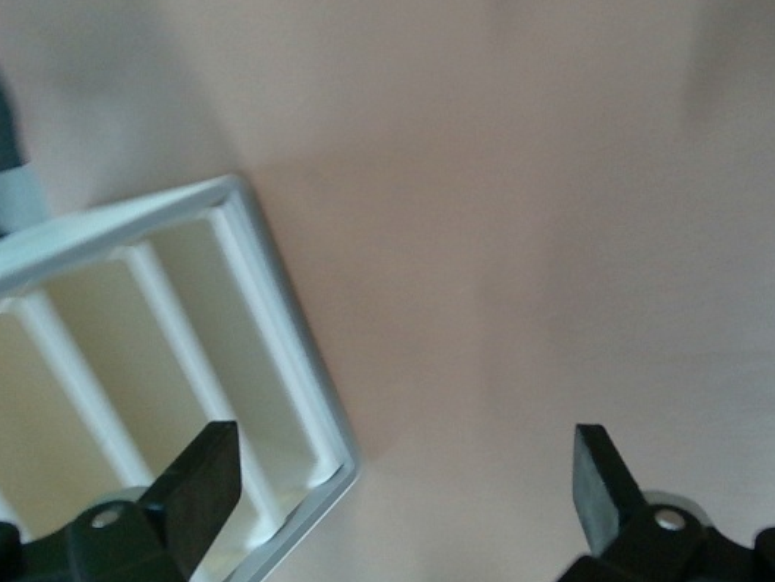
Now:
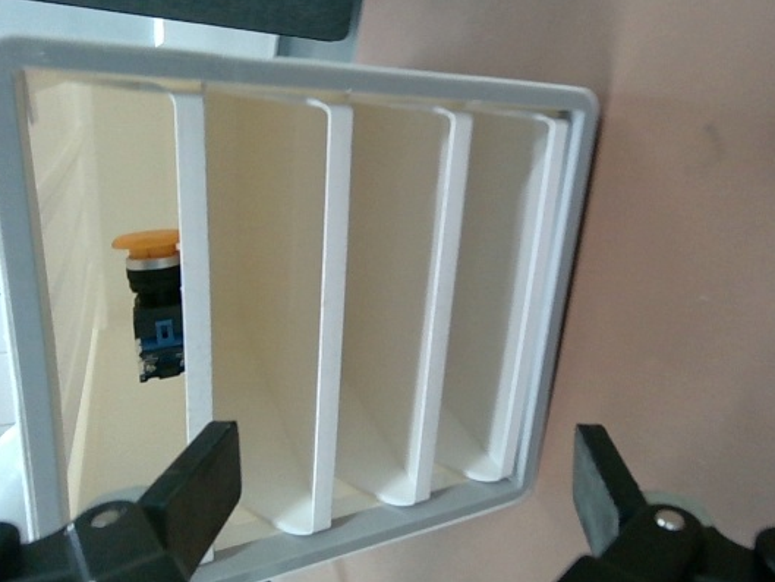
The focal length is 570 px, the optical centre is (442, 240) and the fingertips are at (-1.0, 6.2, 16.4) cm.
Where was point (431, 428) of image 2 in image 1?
[254, 472]
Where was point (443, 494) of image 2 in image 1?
[296, 512]
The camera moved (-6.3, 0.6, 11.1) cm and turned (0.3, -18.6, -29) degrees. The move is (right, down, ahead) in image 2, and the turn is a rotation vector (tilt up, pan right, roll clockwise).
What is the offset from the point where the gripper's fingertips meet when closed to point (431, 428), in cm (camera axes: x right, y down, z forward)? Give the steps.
Same point in image 1: (254, 472)
Lens distortion: small
Corrected for the turn = (254, 472) rotated by (-0.3, 18.6, 29) degrees = (357, 390)
Parallax in x = 357 - 431 = -74 px
Pixels from centre = 357 - 442 = -85 px
Depth = (focal length * move right - pixels from centre * move ahead) / parallax = (570 * (-6.3) - (-85) * 11.1) / (-74) = (-3591 - (-943.5)) / (-74) = -2647.5 / (-74) = 35.8 cm
Right of the camera = (x - centre x) * depth / focal length = (431 - 442) * 35.8 / 570 = -0.7 cm
Down from the camera = (y - centre y) * depth / focal length = (428 - 240) * 35.8 / 570 = 11.8 cm
From the fingertips = (right, down, depth) - fingertips = (-0.7, 11.8, 35.8) - (-1.0, 6.2, 16.4) = (0.3, 5.6, 19.4) cm
Would the fingertips close on that exact spot? no
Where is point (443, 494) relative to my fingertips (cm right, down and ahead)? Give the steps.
Same point in image 1: (296, 512)
Lens distortion: small
Corrected for the turn = (296, 512) rotated by (-0.3, 18.6, 29) degrees = (370, 444)
Parallax in x = 370 - 443 = -73 px
Pixels from centre = 370 - 442 = -72 px
Depth = (focal length * move right - pixels from centre * move ahead) / parallax = (570 * (-6.3) - (-72) * 11.1) / (-73) = (-3591 - (-799.2)) / (-73) = -2791.8 / (-73) = 38.2 cm
Right of the camera = (x - centre x) * depth / focal length = (443 - 442) * 38.2 / 570 = 0.1 cm
Down from the camera = (y - centre y) * depth / focal length = (494 - 240) * 38.2 / 570 = 17.0 cm
From the fingertips = (right, down, depth) - fingertips = (0.1, 17.0, 38.2) - (-1.0, 6.2, 16.4) = (1.1, 10.8, 21.8) cm
Would the fingertips close on that exact spot? no
